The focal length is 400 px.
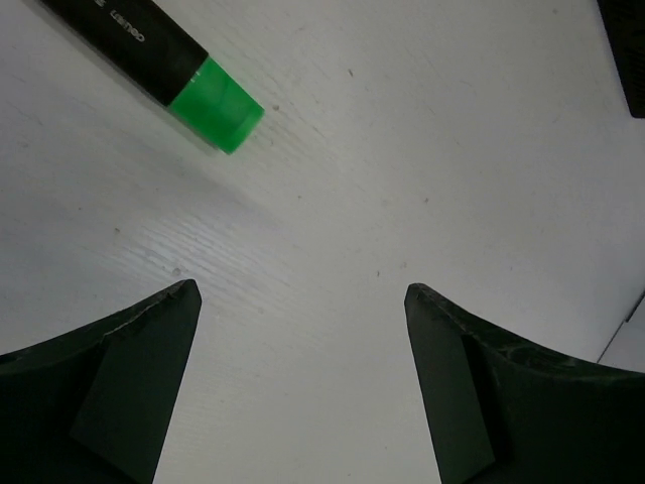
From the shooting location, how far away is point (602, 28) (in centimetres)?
25.8

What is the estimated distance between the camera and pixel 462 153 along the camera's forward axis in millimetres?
247

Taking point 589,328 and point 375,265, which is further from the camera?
point 589,328

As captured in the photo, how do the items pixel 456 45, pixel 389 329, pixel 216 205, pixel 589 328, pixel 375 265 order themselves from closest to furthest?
pixel 216 205 < pixel 456 45 < pixel 375 265 < pixel 389 329 < pixel 589 328

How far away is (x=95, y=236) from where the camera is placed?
172 millimetres

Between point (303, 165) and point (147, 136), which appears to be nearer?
point (147, 136)

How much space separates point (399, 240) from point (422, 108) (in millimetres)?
80

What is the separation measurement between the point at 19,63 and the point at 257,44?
0.089 metres

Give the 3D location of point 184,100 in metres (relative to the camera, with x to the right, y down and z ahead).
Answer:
(-0.050, -0.057, 0.153)

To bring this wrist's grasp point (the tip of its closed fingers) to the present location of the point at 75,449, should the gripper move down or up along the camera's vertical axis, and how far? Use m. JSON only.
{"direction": "down", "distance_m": 0.023}

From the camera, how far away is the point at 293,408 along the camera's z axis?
269 mm

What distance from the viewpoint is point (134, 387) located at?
100 mm

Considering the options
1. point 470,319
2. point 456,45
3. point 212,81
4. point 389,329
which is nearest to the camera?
point 470,319

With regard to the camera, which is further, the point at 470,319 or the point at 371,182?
the point at 371,182

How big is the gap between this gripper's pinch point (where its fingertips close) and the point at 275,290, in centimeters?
7.8

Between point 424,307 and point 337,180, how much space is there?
0.107 meters

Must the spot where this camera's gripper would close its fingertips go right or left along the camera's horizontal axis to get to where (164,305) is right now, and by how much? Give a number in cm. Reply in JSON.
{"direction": "left", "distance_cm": 4.0}

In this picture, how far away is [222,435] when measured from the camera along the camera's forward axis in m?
0.249

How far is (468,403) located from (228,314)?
0.152m

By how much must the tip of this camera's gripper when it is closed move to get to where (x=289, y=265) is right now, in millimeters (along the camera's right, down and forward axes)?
(-9, -6, 73)

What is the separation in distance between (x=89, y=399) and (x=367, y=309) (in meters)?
0.199

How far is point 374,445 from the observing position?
1.077 feet

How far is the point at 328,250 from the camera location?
23.0 cm

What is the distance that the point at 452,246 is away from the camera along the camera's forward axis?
10.85 inches

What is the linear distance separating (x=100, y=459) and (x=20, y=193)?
11.9 centimetres

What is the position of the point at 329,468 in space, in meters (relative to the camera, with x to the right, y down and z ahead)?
(0.011, 0.177, 0.313)

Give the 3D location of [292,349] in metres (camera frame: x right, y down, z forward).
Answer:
(-0.014, 0.065, 0.247)
